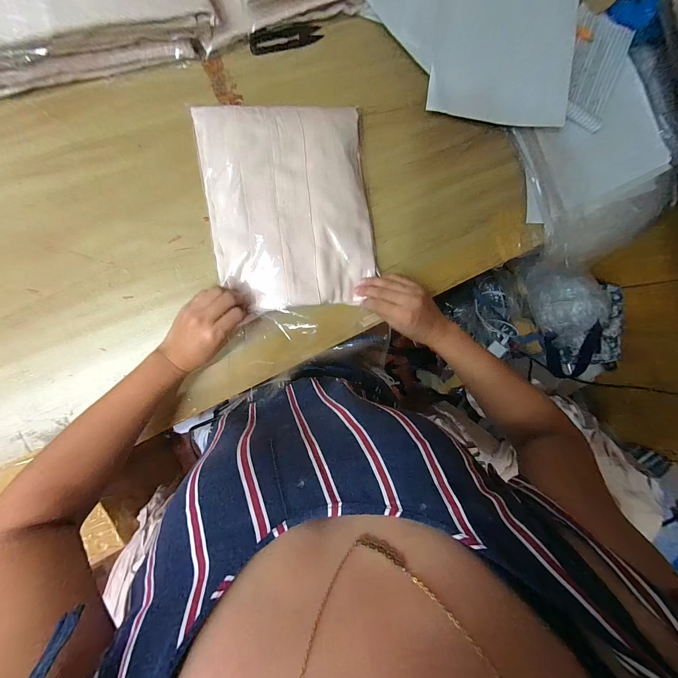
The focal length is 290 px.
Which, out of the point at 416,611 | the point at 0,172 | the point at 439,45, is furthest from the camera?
the point at 439,45

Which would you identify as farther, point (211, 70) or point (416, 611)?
point (211, 70)

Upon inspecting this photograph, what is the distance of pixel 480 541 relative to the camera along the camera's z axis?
164mm

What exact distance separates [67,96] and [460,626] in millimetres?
604

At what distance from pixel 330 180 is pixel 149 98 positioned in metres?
0.240

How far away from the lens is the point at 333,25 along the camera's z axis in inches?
15.81

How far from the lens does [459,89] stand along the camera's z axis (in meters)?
0.409

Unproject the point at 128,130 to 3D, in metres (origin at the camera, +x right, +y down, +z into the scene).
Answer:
(-0.257, -0.255, 0.357)

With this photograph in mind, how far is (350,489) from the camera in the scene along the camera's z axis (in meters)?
0.189

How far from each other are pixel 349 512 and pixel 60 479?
25.5cm

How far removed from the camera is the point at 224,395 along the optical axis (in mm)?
386

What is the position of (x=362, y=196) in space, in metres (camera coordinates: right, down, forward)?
(0.032, -0.190, 0.391)

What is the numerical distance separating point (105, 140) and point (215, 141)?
0.134 metres

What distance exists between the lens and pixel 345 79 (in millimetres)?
418

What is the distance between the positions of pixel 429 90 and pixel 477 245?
0.735ft

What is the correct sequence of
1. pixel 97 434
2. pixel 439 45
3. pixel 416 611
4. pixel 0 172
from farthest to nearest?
1. pixel 439 45
2. pixel 0 172
3. pixel 97 434
4. pixel 416 611

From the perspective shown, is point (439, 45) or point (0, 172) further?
point (439, 45)

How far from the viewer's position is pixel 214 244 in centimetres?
37.0

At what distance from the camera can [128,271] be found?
1.185 ft

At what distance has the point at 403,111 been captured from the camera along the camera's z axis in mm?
416

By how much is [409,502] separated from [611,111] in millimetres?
655

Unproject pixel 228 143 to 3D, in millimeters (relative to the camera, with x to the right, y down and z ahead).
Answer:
(-133, -236, 352)

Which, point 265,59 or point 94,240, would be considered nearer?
point 94,240
